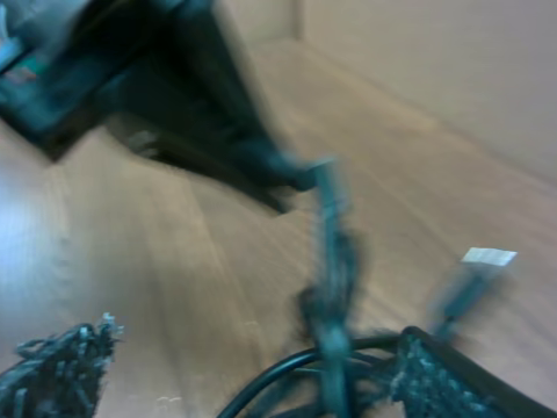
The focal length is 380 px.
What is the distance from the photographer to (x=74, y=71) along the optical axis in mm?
110

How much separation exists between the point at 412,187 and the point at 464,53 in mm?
194

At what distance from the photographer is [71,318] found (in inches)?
14.23

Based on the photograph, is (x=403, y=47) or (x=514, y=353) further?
(x=403, y=47)

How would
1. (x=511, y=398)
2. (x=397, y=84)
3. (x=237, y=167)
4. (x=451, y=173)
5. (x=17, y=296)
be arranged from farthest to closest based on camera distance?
(x=397, y=84) → (x=451, y=173) → (x=17, y=296) → (x=237, y=167) → (x=511, y=398)

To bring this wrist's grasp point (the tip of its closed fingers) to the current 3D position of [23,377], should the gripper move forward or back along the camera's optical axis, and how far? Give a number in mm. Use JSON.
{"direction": "back", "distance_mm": 32}

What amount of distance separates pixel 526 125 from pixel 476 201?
0.113 meters

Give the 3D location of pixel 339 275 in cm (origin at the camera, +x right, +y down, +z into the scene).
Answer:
(1.9, 2.1, 12.2)

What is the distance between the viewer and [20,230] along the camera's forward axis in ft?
1.530

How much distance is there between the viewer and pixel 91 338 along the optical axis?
0.082 metres

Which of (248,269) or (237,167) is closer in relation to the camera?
(237,167)

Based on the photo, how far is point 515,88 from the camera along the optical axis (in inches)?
17.84

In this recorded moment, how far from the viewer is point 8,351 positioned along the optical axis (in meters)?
0.340

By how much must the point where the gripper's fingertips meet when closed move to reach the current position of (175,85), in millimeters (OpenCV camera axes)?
(-28, -75, 28)

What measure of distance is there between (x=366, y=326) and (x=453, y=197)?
0.664 ft

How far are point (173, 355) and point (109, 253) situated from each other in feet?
0.528

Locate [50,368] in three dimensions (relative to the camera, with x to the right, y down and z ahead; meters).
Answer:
(-0.042, 0.030, 0.067)

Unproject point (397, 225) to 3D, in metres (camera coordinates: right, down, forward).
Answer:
(0.130, 0.018, 0.421)

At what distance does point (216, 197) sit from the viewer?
1.577 feet

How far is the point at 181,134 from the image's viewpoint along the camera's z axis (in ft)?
0.405

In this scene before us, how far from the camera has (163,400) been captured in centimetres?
29.9

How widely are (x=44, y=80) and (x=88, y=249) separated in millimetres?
369

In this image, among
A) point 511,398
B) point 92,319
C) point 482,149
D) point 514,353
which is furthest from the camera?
point 482,149

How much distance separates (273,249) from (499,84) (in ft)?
1.117

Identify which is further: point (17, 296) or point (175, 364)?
point (17, 296)

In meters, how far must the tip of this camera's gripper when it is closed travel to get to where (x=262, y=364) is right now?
0.241

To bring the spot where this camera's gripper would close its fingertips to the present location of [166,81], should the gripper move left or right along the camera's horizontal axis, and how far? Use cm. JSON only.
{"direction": "left", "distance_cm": 3.1}
